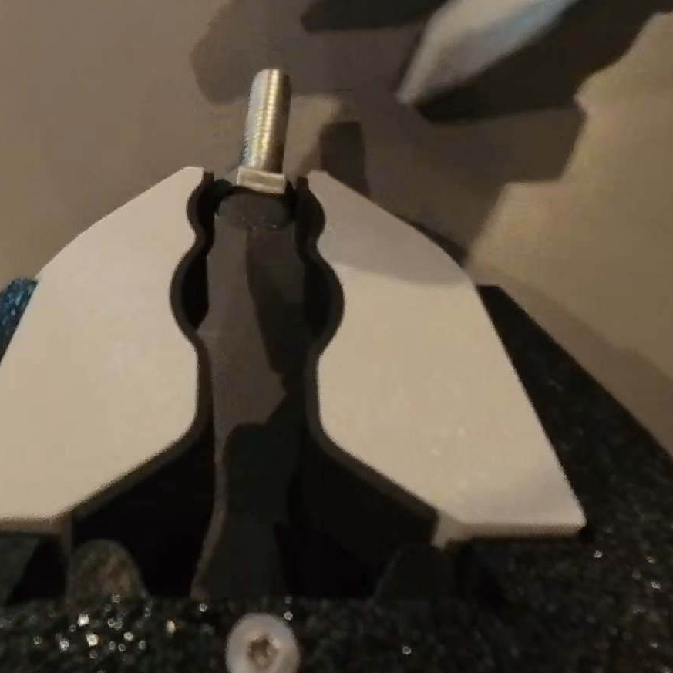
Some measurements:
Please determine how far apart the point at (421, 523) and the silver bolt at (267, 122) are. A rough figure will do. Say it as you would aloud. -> Ninety-three millimetres.
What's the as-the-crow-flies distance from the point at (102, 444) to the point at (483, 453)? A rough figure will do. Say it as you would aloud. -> Forty-three millimetres.
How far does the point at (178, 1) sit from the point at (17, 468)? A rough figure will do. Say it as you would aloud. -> One hundred fifty-one millimetres.
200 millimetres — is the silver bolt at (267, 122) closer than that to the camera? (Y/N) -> Y.
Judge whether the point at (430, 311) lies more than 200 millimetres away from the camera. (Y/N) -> N.
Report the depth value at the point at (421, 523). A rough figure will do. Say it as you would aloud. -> Seventy-one millimetres.
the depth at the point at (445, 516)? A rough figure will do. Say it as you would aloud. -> Seventy millimetres.
